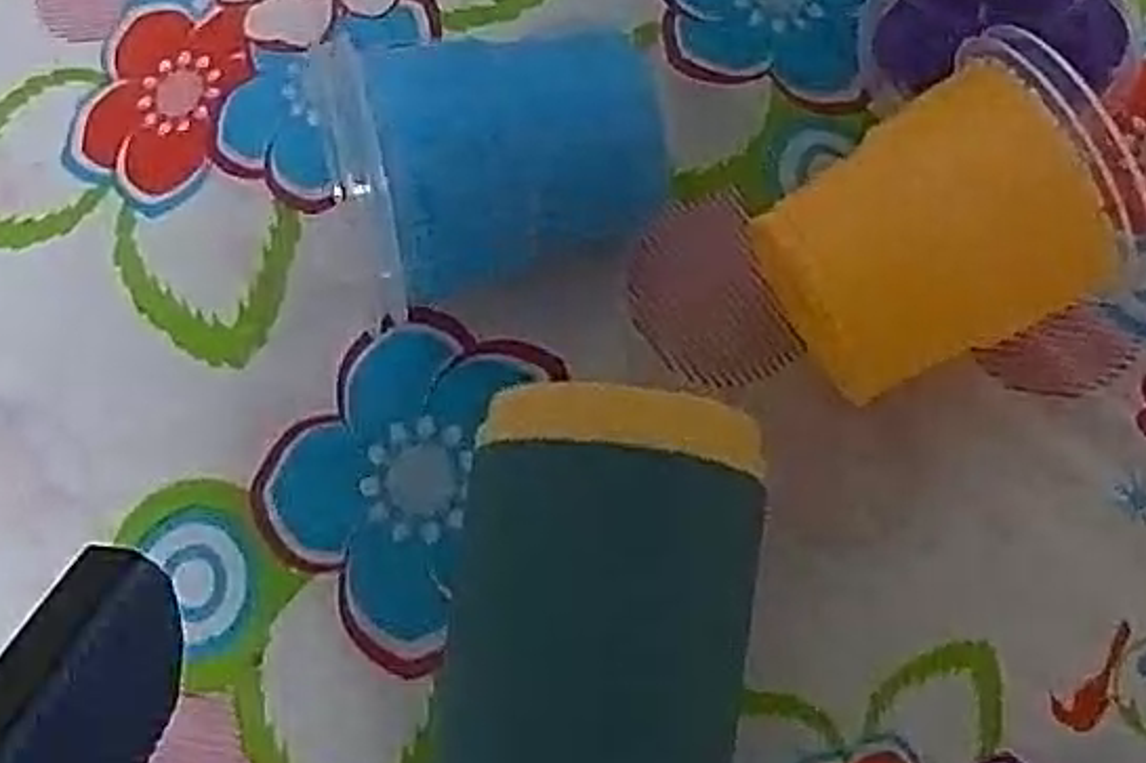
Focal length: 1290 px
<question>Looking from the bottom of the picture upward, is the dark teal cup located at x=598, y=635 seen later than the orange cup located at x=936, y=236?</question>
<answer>No.</answer>
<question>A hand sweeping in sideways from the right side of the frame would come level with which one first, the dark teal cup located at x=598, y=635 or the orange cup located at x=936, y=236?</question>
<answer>The orange cup.</answer>
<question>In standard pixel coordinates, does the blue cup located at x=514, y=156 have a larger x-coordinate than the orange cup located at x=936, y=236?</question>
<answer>No.</answer>
